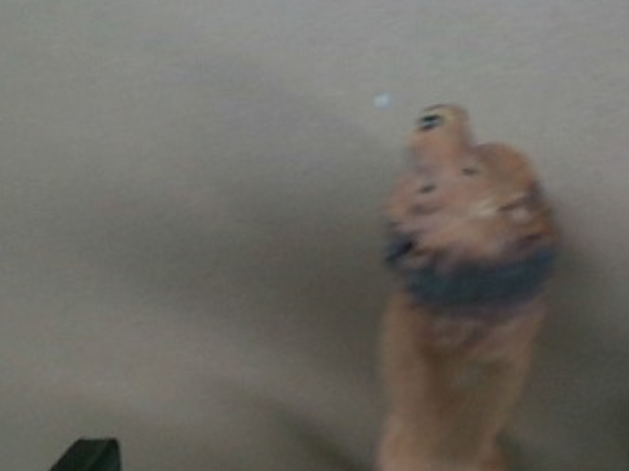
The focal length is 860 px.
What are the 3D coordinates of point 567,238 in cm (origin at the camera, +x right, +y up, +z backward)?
(6.4, -0.1, -21.2)

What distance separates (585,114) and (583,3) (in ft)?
0.090

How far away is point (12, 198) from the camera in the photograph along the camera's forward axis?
0.770 ft

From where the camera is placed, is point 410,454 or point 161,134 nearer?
point 410,454

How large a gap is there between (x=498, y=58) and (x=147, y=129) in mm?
91

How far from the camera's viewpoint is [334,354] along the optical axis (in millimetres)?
228

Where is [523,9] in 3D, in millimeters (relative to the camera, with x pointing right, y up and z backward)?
(51, 55, -203)

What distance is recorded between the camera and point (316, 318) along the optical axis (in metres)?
0.227

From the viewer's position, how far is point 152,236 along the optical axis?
0.230 meters

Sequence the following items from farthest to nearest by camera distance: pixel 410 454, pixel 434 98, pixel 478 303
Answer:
pixel 434 98, pixel 410 454, pixel 478 303

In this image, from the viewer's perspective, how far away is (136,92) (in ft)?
0.733

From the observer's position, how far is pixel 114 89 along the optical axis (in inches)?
8.84

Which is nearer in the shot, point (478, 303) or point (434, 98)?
point (478, 303)

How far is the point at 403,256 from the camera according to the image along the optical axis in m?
0.149

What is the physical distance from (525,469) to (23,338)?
0.136 metres

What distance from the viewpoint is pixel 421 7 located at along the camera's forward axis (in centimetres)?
20.7

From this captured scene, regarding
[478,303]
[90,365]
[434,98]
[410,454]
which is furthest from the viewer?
[90,365]

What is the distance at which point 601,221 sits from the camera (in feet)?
0.689

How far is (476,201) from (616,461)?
0.378ft

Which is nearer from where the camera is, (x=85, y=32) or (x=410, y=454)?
(x=410, y=454)

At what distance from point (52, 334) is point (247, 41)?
0.093 metres

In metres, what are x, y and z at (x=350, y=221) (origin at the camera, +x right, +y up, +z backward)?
(0.009, 0.004, -0.221)

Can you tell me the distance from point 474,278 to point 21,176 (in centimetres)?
13.7
